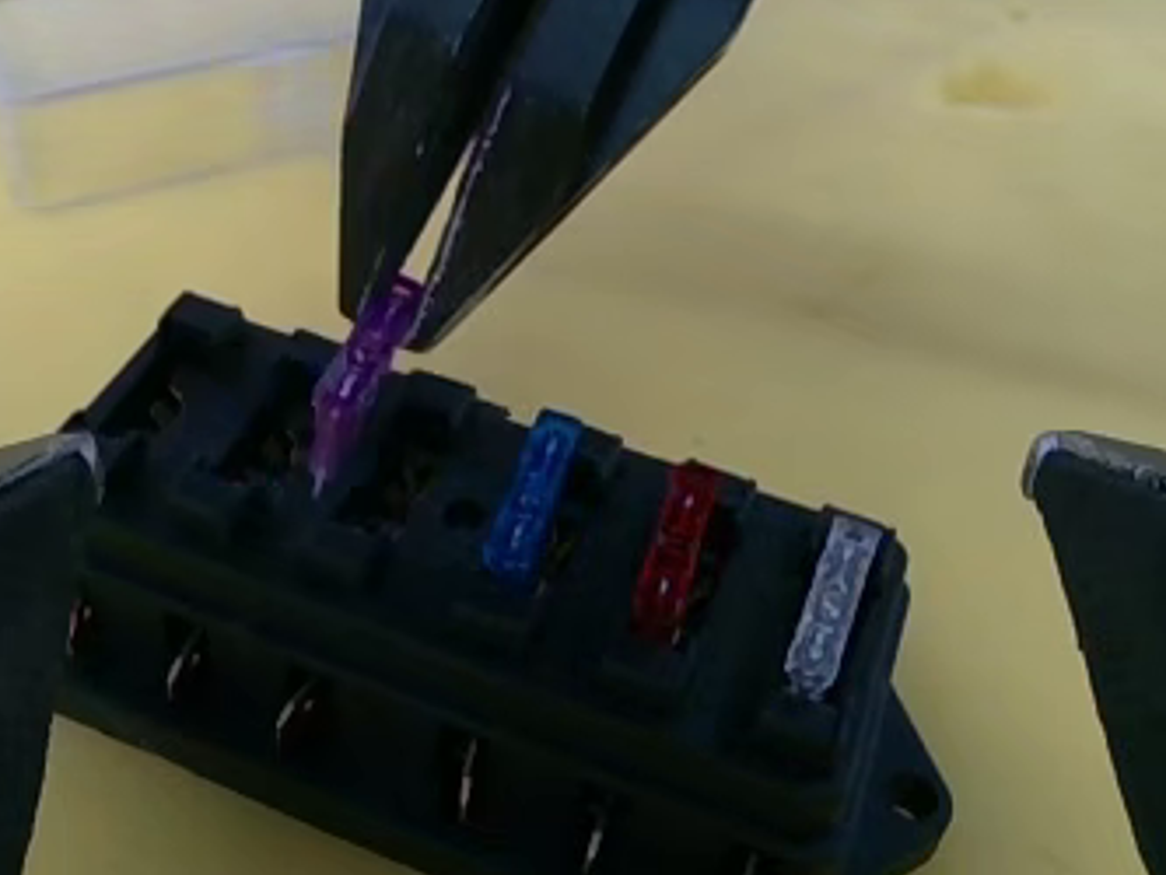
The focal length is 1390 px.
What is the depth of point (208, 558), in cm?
13.1
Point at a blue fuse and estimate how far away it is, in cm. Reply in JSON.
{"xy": [516, 540], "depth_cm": 12.8}
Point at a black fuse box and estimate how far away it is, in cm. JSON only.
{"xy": [306, 645], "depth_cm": 13.1}
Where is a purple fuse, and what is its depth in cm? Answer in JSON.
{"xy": [351, 376], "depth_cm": 13.3}
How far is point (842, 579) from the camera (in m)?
0.128
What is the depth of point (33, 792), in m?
0.089
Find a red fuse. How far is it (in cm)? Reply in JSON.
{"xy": [681, 540], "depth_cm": 12.9}
